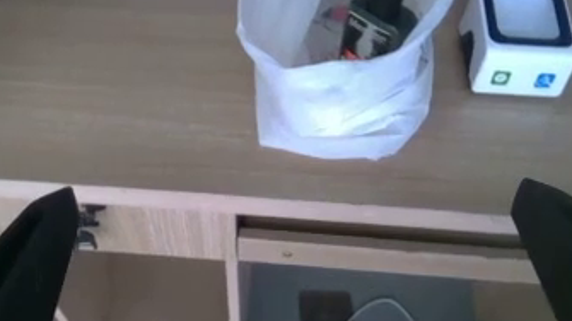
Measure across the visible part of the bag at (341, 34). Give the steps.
True size ~ 16.5 cm
Endpoints: (238, 34), (431, 34)
Size in the image = 431 - 238 = 193 px
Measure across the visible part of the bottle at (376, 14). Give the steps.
True size ~ 5.7 cm
Endpoints: (351, 8), (414, 24)
Size in the image = sqrt((414 - 351)**2 + (24 - 8)**2) = 65 px
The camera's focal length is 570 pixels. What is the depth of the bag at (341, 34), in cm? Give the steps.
Distance = focal length * true size / size in the image = 570 * 16.5 / 193 = 48.7 cm
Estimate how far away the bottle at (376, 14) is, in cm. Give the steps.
Distance = focal length * true size / size in the image = 570 * 5.7 / 65 = 50.0 cm
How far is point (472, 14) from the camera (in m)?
0.586
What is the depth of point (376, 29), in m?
0.503
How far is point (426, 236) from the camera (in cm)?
58.9
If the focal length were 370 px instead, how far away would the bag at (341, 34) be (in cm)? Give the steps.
Distance = focal length * true size / size in the image = 370 * 16.5 / 193 = 31.6 cm
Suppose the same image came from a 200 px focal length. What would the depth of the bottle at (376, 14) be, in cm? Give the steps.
Distance = focal length * true size / size in the image = 200 * 5.7 / 65 = 17.5 cm
